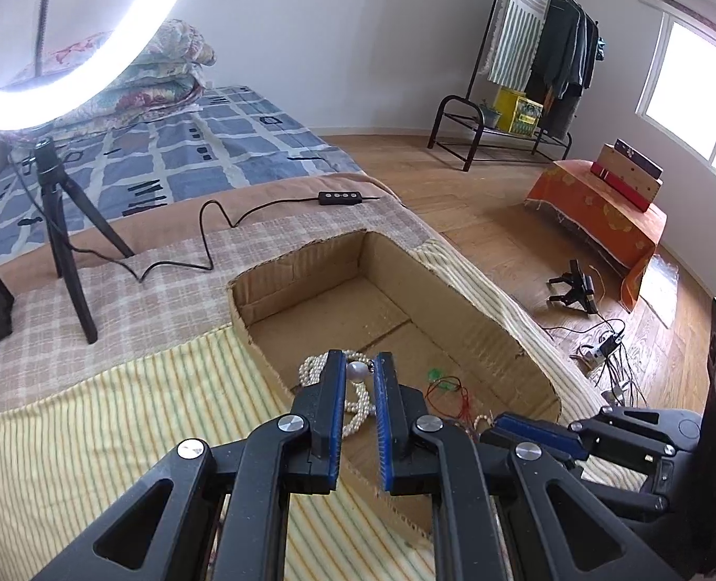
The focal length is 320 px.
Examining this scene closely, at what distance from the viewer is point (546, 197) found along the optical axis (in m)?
1.348

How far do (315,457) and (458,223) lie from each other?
3.985 feet

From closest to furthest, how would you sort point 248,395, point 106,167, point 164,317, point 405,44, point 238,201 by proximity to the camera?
point 248,395 < point 164,317 < point 238,201 < point 106,167 < point 405,44

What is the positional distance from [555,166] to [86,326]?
1708 millimetres

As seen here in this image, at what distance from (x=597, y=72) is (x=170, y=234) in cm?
328.2

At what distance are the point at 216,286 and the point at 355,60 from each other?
5.263 ft

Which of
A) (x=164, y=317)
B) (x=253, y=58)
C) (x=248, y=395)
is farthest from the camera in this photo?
(x=253, y=58)

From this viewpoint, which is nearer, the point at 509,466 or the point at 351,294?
the point at 509,466

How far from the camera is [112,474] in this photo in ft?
0.536

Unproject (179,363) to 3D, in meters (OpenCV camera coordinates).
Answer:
(-0.157, 0.065, 0.249)

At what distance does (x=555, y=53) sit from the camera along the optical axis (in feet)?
4.305

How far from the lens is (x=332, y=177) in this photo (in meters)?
0.560

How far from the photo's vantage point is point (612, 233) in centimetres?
111.7

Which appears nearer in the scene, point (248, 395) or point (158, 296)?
point (248, 395)

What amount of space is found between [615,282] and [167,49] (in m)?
1.926

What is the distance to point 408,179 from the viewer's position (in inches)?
54.82

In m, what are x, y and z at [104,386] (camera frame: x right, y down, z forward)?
(-0.222, 0.087, 0.210)

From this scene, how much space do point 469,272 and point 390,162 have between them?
1.266 m

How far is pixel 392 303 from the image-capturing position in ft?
1.120

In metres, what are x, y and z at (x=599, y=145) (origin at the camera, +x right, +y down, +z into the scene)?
(2.147, -1.259, 2.056)

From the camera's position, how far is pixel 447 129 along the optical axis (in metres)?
1.950

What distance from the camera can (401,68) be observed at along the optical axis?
1.536 m

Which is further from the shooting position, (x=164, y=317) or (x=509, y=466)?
(x=164, y=317)
